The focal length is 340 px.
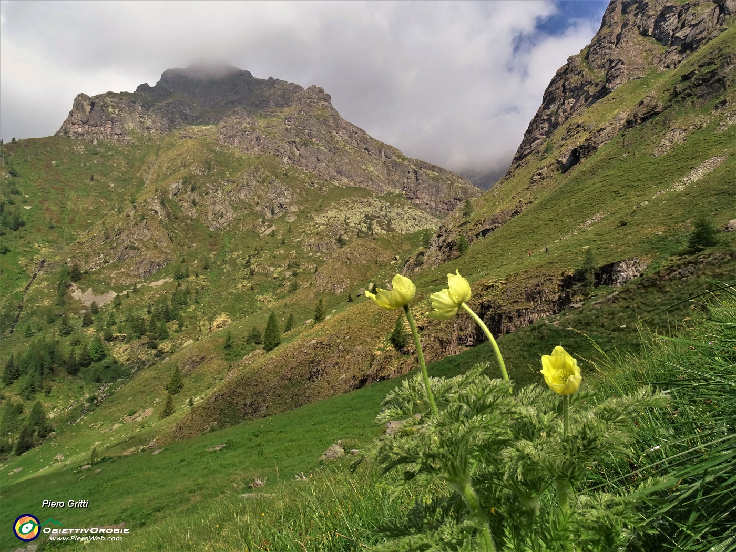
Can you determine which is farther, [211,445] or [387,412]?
[211,445]

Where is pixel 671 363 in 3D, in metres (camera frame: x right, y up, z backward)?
(2.75, -0.79, -3.04)

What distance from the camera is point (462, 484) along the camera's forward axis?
1.67m

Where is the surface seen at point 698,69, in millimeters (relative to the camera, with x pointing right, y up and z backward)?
(52574, 32864, -53375)

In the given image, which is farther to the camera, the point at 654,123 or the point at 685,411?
the point at 654,123

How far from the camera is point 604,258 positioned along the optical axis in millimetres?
28688

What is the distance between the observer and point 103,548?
33.5ft

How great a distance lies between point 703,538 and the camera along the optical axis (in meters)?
1.54

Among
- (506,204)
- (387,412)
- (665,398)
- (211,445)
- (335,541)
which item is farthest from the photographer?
(506,204)

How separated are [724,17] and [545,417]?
399 ft

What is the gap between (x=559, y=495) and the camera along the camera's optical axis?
1569mm

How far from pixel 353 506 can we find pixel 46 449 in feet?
312

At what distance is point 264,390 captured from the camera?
40781mm

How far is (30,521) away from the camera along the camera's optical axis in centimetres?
2092

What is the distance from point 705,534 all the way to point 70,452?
8890 cm

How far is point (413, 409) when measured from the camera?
2014mm

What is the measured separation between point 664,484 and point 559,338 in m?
24.4

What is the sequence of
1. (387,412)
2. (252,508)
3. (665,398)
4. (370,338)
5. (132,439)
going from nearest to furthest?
(665,398)
(387,412)
(252,508)
(370,338)
(132,439)

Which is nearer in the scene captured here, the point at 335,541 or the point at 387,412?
the point at 387,412

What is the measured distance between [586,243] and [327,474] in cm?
3627

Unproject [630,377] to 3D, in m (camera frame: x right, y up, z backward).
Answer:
(3.11, -1.20, -3.98)

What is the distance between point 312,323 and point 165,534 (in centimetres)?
5249

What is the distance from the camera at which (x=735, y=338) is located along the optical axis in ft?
7.19
